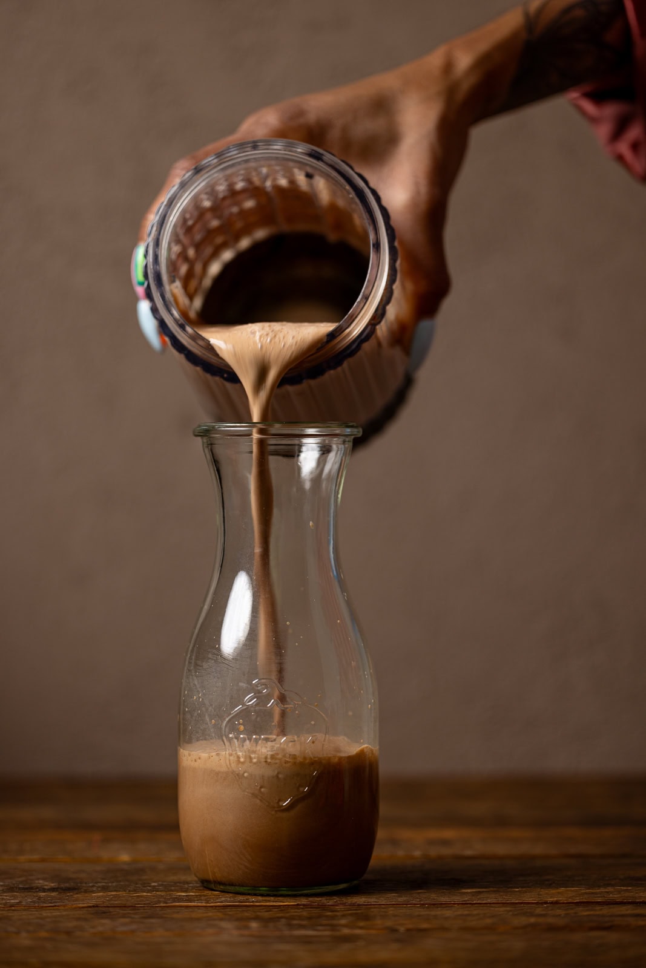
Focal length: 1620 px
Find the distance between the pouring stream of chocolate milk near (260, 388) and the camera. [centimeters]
64.7 cm
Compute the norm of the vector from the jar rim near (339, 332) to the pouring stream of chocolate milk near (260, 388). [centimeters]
3.9 cm
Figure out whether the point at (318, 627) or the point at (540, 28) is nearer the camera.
the point at (318, 627)
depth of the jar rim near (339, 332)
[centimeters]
64.8 cm
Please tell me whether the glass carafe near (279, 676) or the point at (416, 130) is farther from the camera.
the point at (416, 130)
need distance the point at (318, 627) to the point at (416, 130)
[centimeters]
24.8 cm
